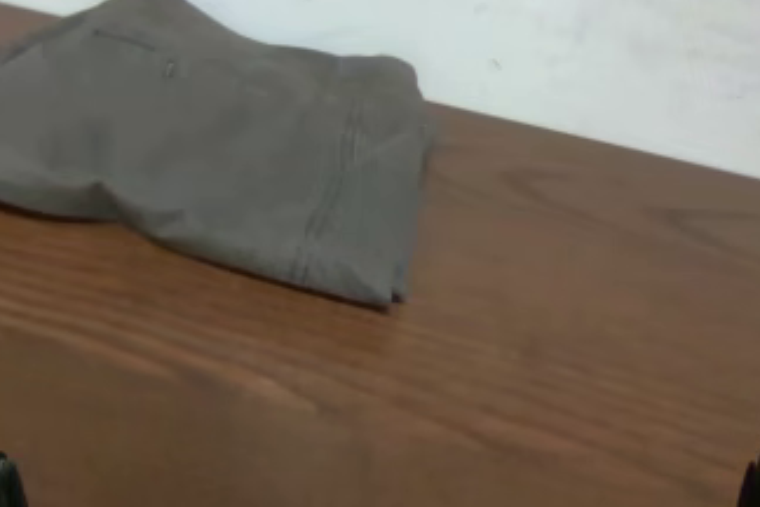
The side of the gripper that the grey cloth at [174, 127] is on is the left.
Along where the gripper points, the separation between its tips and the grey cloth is 33.9 cm.
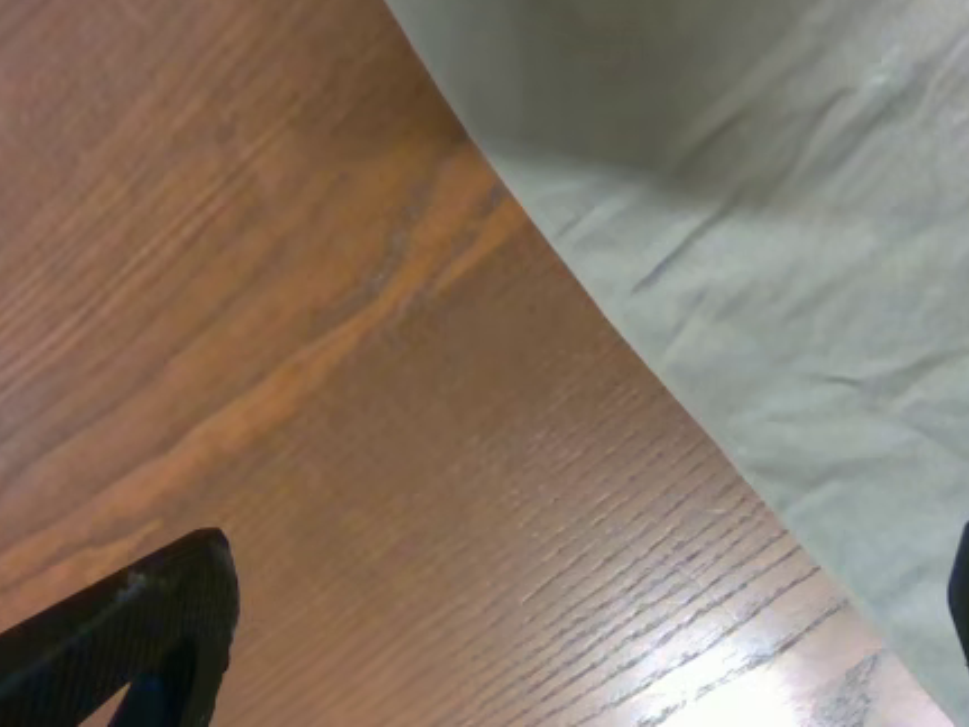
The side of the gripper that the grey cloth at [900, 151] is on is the right.
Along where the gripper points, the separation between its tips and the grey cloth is 14.0 cm.
